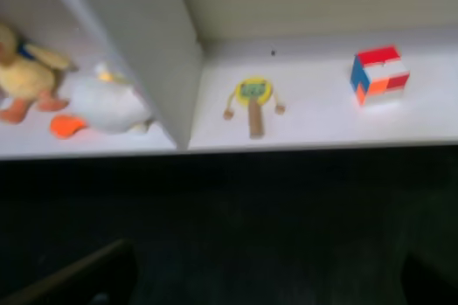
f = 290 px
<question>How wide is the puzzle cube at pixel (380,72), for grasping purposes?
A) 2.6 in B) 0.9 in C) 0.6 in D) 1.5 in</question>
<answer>A) 2.6 in</answer>
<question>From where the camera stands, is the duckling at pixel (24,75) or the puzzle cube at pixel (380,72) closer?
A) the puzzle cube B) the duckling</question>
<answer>A) the puzzle cube</answer>
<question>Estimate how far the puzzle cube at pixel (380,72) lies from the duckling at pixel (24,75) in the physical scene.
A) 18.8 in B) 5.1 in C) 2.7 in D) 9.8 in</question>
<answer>A) 18.8 in</answer>
